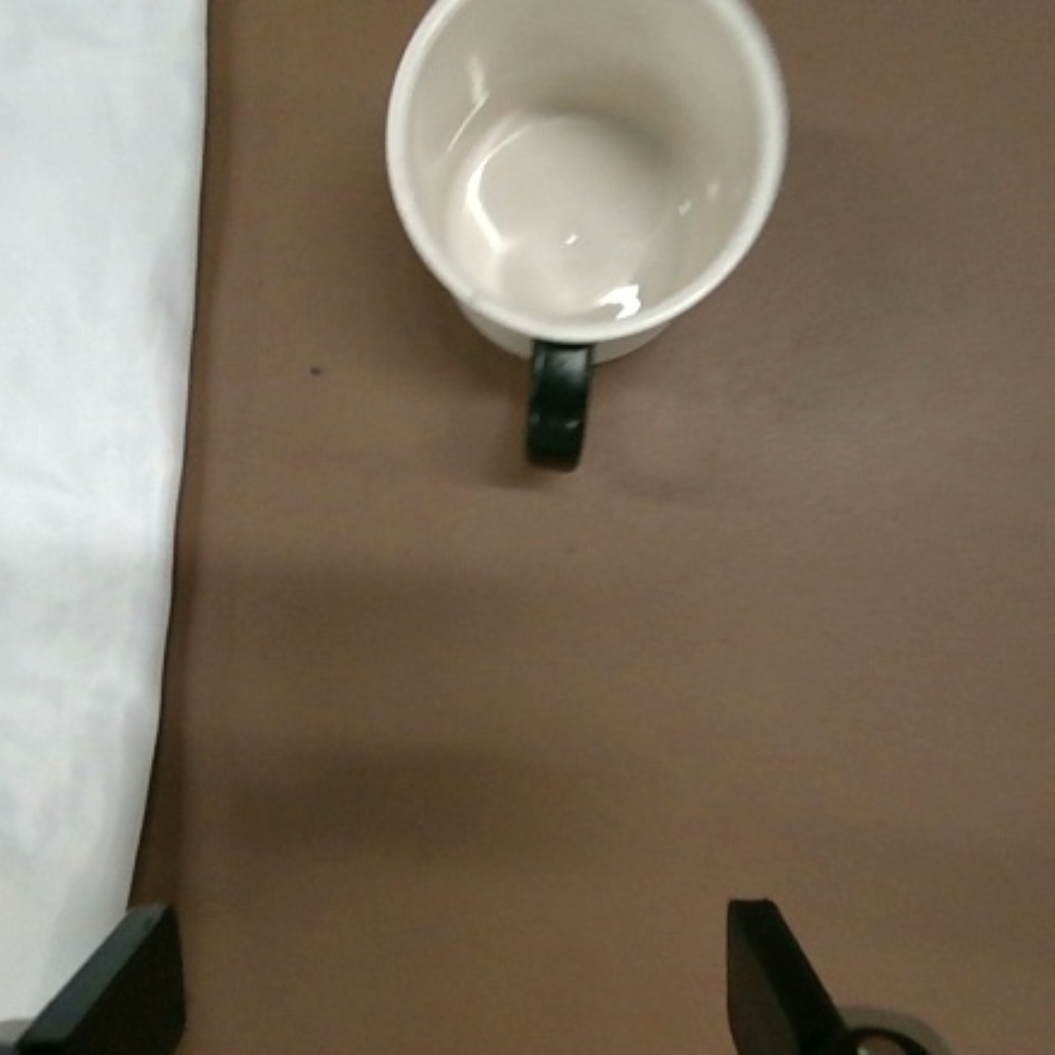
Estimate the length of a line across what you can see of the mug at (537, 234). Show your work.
True size ≈ 8.4 cm
Edges: (408, 234), (757, 234)
Apparent size = 757 − 408 = 349 px
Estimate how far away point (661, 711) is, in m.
0.314
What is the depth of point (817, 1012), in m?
0.115
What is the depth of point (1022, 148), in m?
0.294
